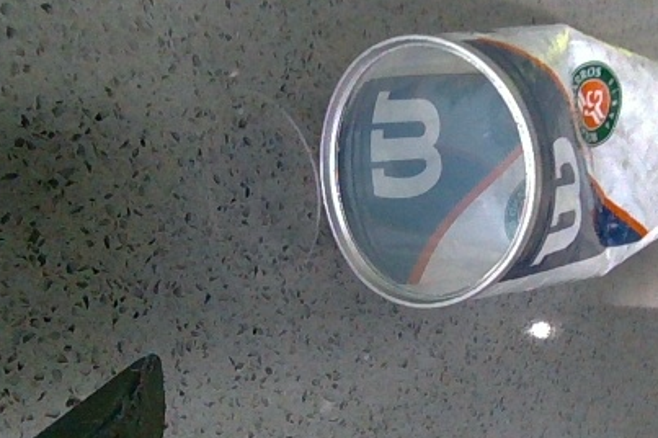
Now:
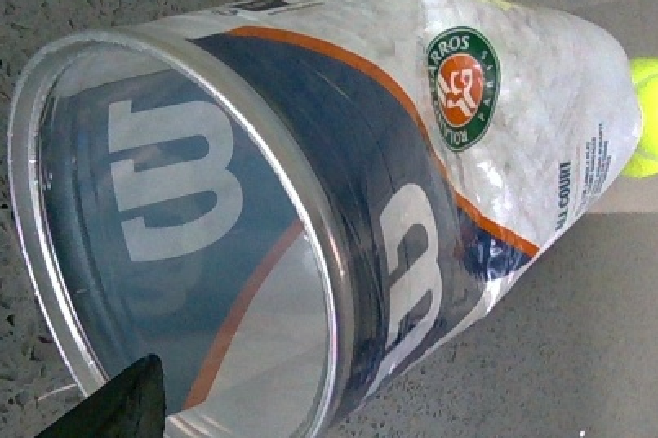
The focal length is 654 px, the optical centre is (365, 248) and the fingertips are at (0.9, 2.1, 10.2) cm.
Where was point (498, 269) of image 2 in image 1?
[615, 238]
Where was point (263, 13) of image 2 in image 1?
[487, 34]
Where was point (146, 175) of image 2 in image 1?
[389, 142]
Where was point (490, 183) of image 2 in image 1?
[612, 174]
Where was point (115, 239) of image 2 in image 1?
[367, 179]
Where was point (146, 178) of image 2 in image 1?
[388, 144]
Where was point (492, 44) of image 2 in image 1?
[617, 76]
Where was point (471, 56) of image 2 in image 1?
[601, 82]
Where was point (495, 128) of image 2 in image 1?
[617, 135]
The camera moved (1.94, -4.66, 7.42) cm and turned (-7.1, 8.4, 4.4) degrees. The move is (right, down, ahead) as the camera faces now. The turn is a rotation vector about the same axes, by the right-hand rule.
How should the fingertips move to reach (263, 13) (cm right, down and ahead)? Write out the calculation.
In image 1: (487, 34)
Lens distortion: small
Corrected for the turn = (487, 34) rotated by (7.1, -8.4, -4.4) degrees = (373, -62)
Shift in x = 373 - 263 = 110 px
Pixels from centre = 373 - 365 = 8 px
Depth = (focal length * move right - pixels from centre * move ahead) / shift = (654 * 1.94 - 8 * 7.42) / 110 = (1268.76 - 59.36) / 110 = 1209.4 / 110 = 11.0 cm
Right of the camera = (x - centre x) * depth / focal length = (263 - 365) * 11.0 / 654 = -1.7 cm
Down from the camera = (y - centre y) * depth / focal length = (13 - 248) * 11.0 / 654 = -4.0 cm
Offset = (right, down, depth) - fingertips = (-1.7, -4.0, 11.0) - (0.9, 2.1, 10.2) = (-2.6, -6.1, 0.8) cm
Would closing now pinch that exact spot? no
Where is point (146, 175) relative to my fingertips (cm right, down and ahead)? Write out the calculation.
In image 1: (389, 142)
Lens distortion: small
Corrected for the turn = (389, 142) rotated by (7.1, -8.4, -4.4) degrees = (280, 58)
Shift in x = 280 - 146 = 134 px
Pixels from centre = 280 - 365 = -85 px
Depth = (focal length * move right - pixels from centre * move ahead) / shift = (654 * 1.94 - (-85) * 7.42) / 134 = (1268.76 - (-630.7)) / 134 = 1899.46 / 134 = 14.2 cm
Right of the camera = (x - centre x) * depth / focal length = (146 - 365) * 14.2 / 654 = -4.8 cm
Down from the camera = (y - centre y) * depth / focal length = (175 - 248) * 14.2 / 654 = -1.6 cm
Offset = (right, down, depth) - fingertips = (-4.8, -1.6, 14.2) - (0.9, 2.1, 10.2) = (-5.7, -3.7, 4.0) cm
Would closing now pinch that exact spot? no
